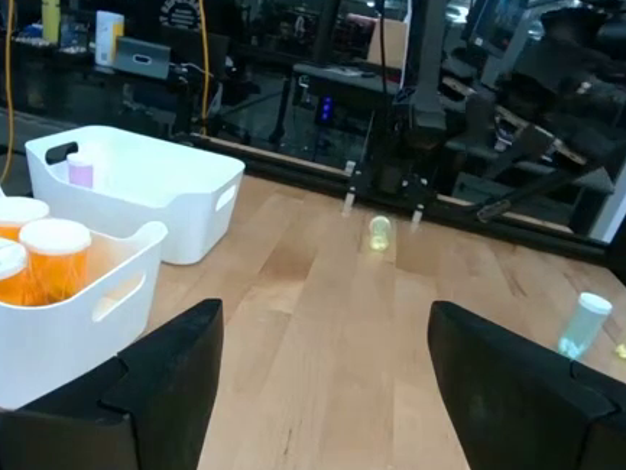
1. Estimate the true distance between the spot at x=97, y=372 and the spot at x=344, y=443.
Roughly 26.7 cm.
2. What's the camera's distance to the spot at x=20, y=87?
307.3 cm.
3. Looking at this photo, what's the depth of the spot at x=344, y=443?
30.3 cm.
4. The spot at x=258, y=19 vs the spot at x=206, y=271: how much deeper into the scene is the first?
The spot at x=258, y=19 is farther by 218.6 cm.
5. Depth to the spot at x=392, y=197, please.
Depth: 74.0 cm.
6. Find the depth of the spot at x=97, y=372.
The depth is 6.8 cm.
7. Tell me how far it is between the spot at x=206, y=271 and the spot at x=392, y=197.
The distance is about 37.4 cm.
